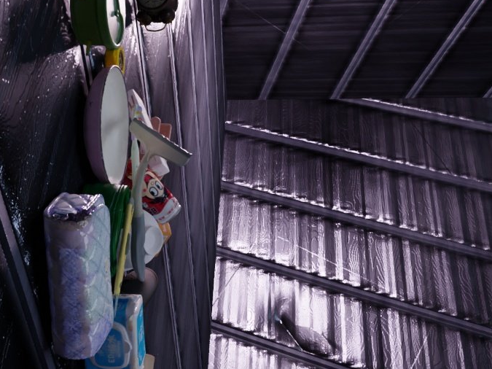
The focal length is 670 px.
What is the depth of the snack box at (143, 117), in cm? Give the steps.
Opposite edges: (134, 89), (162, 177)
Actual size parallel to the image plane ≈ 17.3 cm
Apparent size = √((162 − 134)² + (177 − 89)²) = 92 px
Depth = focal length × actual size ÷ apparent size = 670 × 17.3 ÷ 92 = 126.0 cm
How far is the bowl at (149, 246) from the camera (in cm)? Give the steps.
Opposite edges: (150, 214), (126, 271)
Actual size parallel to the image plane ≈ 10.6 cm
Apparent size = √((150 − 126)² + (271 − 214)²) = 62 px
Depth = focal length × actual size ÷ apparent size = 670 × 10.6 ÷ 62 = 114.5 cm
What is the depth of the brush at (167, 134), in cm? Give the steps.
Opposite edges: (160, 119), (158, 177)
Actual size parallel to the image plane ≈ 12.2 cm
Apparent size = √((160 − 158)² + (177 − 119)²) = 58 px
Depth = focal length × actual size ÷ apparent size = 670 × 12.2 ÷ 58 = 140.9 cm
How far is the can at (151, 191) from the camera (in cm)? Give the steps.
Opposite edges: (128, 161), (176, 216)
Actual size parallel to the image plane ≈ 12.8 cm
Apparent size = √((176 − 128)² + (216 − 161)²) = 73 px
Depth = focal length × actual size ÷ apparent size = 670 × 12.8 ÷ 73 = 117.5 cm
